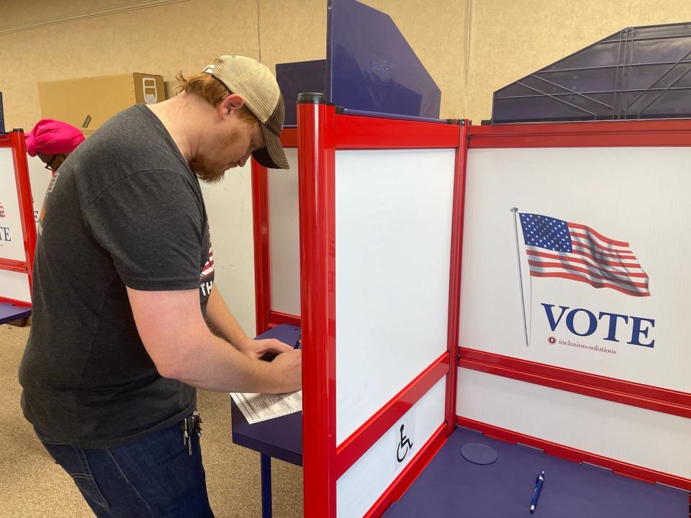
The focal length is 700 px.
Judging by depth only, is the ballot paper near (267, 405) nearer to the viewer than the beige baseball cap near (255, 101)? no
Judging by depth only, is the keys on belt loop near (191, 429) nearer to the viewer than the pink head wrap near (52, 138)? yes
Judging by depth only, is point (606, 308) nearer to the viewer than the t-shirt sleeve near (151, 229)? no
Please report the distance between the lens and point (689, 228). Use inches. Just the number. 61.0
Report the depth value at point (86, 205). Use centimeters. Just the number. 122.1
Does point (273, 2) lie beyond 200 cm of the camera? yes
